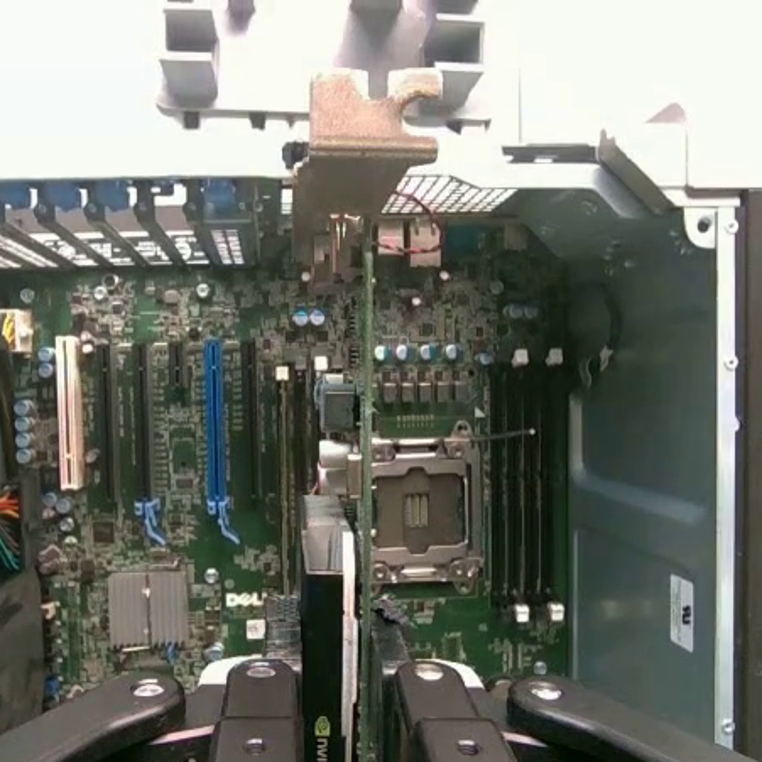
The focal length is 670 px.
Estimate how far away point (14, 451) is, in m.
0.375
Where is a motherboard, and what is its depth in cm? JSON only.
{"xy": [188, 397], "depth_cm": 38.3}
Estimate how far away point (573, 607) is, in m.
0.389
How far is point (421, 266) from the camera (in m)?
0.356
